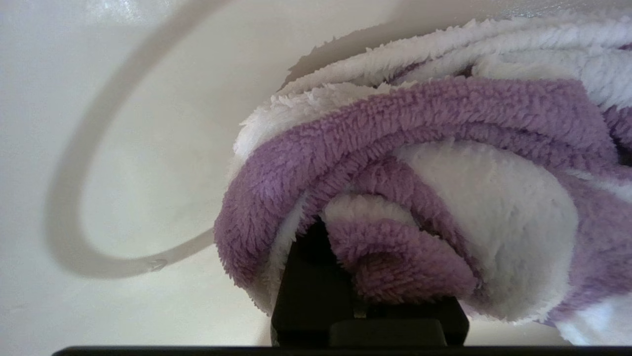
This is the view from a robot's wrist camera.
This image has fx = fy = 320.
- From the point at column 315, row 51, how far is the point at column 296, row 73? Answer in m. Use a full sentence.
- The straight-line distance between the point at column 315, row 51 and the point at column 296, row 73 is 0.010 m.
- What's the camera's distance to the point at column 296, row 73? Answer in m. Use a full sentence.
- The depth of the point at column 296, row 73 is 0.110 m.
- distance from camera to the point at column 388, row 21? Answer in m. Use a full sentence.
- The point at column 388, row 21 appears at a camera distance of 0.104 m.
